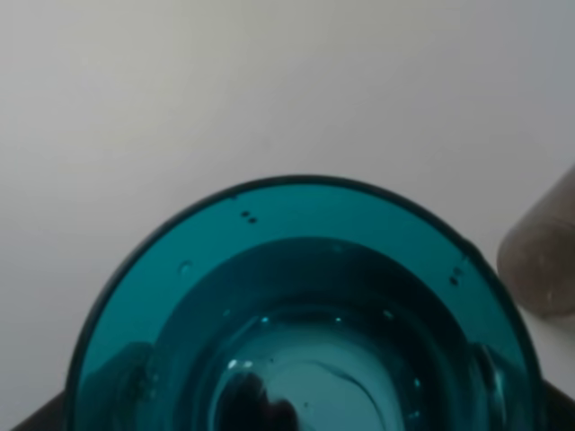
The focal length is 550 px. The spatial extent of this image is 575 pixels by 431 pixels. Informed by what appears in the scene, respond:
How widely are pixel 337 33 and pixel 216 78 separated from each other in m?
0.086

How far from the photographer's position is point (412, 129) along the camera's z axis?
0.344 m

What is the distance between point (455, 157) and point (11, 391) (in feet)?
0.978

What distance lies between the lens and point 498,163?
1.087ft

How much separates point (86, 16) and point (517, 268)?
329 mm

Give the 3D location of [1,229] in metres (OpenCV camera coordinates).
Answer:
(-0.183, 0.008, 0.351)

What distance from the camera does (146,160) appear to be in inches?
13.96

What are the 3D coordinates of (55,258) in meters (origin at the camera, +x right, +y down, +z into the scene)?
(-0.145, 0.026, 0.343)

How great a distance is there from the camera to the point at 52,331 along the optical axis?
0.330 m

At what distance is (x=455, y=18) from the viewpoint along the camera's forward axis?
36.2 centimetres

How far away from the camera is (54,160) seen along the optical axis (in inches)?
14.23

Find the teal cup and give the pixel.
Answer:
[305, 333]

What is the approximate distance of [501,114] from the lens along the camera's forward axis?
1.115 feet

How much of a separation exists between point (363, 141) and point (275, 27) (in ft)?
0.337

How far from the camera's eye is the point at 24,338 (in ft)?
1.083
